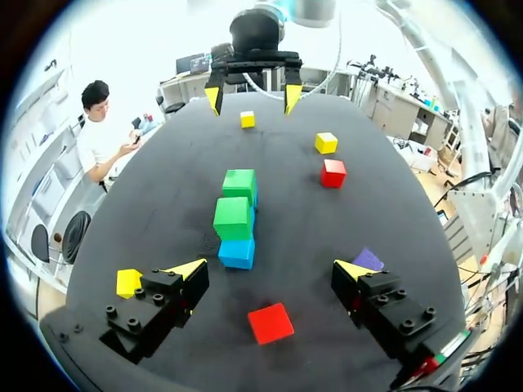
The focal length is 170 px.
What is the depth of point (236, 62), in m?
0.193
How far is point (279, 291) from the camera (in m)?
0.158
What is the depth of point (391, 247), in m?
0.181
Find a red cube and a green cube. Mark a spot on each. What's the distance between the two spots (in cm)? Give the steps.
Red cube: pixel (333, 175), depth: about 23.3 cm
Green cube: pixel (231, 224), depth: about 14.4 cm
Difference across the image: about 13.5 cm
Depth difference = 23.3 - 14.4 = 8.9 cm
Straight-line distance = sqrt(difference across the image^2 + depth difference^2) = sqrt(13.5^2 + 8.9^2) = 16.2 cm
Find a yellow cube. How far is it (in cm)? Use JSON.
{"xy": [325, 143], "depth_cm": 28.8}
